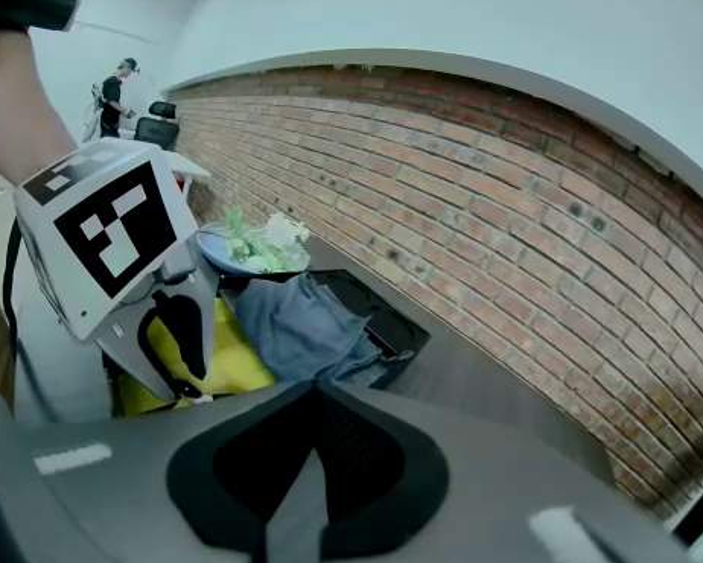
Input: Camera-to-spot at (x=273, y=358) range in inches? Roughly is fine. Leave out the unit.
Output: 8
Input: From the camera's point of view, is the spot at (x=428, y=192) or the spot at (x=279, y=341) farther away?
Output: spot at (x=428, y=192)
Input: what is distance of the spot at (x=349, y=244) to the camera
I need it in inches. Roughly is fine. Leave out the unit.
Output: 33
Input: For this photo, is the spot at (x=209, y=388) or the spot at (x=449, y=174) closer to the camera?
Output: spot at (x=209, y=388)
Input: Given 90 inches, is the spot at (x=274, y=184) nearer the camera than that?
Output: Yes.
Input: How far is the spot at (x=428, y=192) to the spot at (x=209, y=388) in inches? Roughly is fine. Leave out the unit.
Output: 28
